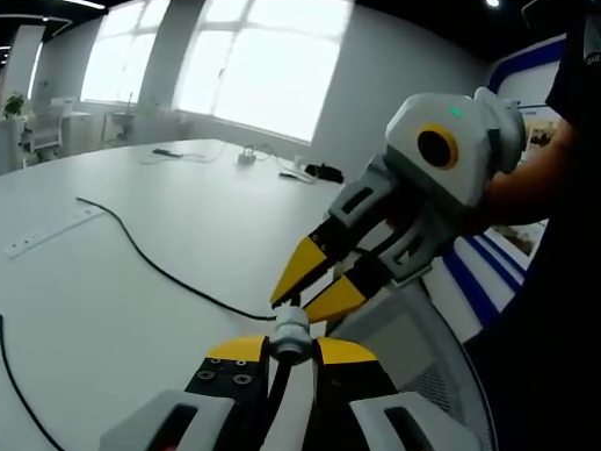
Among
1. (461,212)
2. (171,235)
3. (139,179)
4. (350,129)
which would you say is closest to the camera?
(461,212)

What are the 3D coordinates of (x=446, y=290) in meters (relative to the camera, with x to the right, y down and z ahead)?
(1.257, 0.547, 1.794)

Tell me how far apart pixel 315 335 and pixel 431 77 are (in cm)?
249.9

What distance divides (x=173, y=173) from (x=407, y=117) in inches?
38.17

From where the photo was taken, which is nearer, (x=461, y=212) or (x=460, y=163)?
(x=460, y=163)

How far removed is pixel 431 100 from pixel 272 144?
250.2 centimetres

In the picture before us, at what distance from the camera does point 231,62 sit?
225.9 centimetres

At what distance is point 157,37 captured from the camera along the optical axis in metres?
2.200

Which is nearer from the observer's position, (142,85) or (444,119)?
(444,119)

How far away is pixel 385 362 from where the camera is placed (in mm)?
276

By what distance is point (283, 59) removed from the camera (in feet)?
7.039

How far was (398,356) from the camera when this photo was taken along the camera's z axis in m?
0.266

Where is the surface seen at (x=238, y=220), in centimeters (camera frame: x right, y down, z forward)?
(-17.8, -1.5, 69.1)

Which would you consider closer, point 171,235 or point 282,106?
point 171,235

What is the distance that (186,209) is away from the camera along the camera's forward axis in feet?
2.116

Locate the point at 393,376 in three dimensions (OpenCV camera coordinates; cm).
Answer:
(12.0, 18.8, 25.1)

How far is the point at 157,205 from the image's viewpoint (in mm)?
608

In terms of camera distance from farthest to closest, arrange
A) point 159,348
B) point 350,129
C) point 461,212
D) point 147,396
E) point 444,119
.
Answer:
point 350,129, point 159,348, point 147,396, point 461,212, point 444,119

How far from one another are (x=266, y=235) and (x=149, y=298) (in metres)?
0.375

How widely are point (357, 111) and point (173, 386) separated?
240.7 centimetres

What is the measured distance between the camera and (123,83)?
2.504m

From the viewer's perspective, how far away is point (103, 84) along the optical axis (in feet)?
8.353

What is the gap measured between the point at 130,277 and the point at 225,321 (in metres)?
0.187
